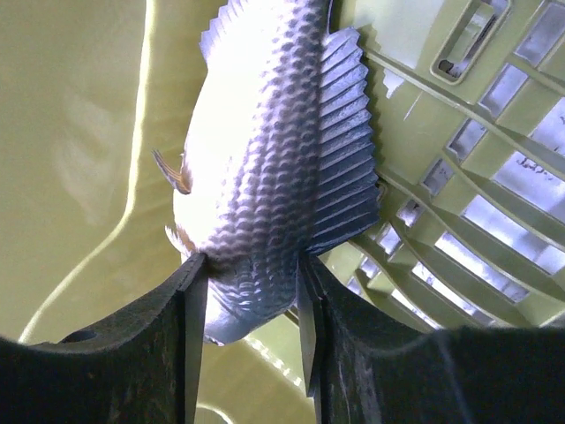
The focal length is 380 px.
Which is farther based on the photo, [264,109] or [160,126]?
[160,126]

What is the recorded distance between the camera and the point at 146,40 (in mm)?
125

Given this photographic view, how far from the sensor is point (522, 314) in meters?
0.129

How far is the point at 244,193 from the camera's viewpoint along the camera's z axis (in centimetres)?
13.1

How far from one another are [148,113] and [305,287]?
0.089m

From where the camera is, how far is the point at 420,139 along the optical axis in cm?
12.8

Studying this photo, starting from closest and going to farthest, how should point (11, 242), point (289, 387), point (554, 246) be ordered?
point (554, 246), point (11, 242), point (289, 387)

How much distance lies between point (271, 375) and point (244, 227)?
0.122m

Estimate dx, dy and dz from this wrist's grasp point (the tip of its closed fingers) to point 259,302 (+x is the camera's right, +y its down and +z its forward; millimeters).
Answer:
(2, 16, -1)

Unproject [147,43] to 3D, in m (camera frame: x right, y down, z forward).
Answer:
(-0.045, -0.056, 0.125)

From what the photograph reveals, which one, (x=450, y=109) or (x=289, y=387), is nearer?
(x=450, y=109)

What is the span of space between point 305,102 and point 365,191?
1.48 inches

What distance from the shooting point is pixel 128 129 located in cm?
14.4

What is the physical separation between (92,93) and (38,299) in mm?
94

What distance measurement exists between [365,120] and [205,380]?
6.29 inches

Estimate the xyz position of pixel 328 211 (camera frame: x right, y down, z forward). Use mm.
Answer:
(16, 0, 138)

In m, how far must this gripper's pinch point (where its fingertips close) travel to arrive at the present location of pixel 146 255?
0.078

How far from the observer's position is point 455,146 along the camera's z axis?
12.3cm

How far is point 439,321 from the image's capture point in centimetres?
14.3

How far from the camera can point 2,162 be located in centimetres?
11.4

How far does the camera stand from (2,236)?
12.9 centimetres

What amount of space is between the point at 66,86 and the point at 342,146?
0.090m

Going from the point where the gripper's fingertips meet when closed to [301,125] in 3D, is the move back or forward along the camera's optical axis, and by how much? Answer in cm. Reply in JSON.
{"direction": "back", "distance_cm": 2.3}

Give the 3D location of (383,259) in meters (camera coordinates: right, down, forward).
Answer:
(0.040, 0.019, 0.151)

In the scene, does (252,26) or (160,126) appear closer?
(252,26)

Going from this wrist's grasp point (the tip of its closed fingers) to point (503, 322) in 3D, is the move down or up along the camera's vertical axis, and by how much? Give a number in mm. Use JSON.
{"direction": "down", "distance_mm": 18}

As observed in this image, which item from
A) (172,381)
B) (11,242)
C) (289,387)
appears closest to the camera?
(172,381)
